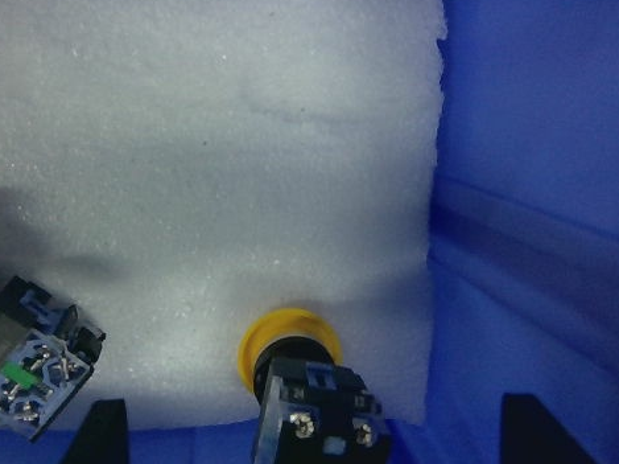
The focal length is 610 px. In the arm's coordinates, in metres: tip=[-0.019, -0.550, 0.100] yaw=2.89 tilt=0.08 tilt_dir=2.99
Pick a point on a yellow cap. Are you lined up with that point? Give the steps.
Yellow cap: at (287, 323)
Where the gripper would land: (302, 391)
Offset right in the image ≈ 0.001 m
Offset up in the image ≈ 0.003 m
Image right, in the arm's axes = (cos(yaw), sin(yaw)) = (cos(2.89), sin(2.89)) = (-0.969, 0.249)
Image up, in the arm's axes = (-sin(yaw), cos(yaw)) = (-0.249, -0.969)
Move = offset right × image right + offset up × image up = 0.001 × (-0.969, 0.249) + 0.003 × (-0.249, -0.969) = (-0.002, -0.003) m
New position = tip + move = (-0.019, -0.550) + (-0.002, -0.003) = (-0.021, -0.553) m
Distance to move = √((-0.002)² + (-0.003)²) = 0.004 m
Lined up (within 0.02 m)? 0.004 < 0.02, so yes
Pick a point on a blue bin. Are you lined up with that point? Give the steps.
Blue bin: at (556, 201)
Where the gripper would land: (302, 391)
Offset right in the image ≈ 0.067 m
Offset up in the image ≈ 0.053 m
Image right, in the arm's axes = (cos(yaw), sin(yaw)) = (cos(2.89), sin(2.89)) = (-0.969, 0.249)
Image up, in the arm's axes = (-sin(yaw), cos(yaw)) = (-0.249, -0.969)
Move = offset right × image right + offset up × image up = 0.067 × (-0.969, 0.249) + 0.053 × (-0.249, -0.969) = (-0.078, -0.035) m
New position = tip + move = (-0.019, -0.550) + (-0.078, -0.035) = (-0.097, -0.585) m
Distance to move = √((-0.078)² + (-0.035)²) = 0.085 m
Lined up (within 0.02 m)? 0.085 ≥ 0.02, so no
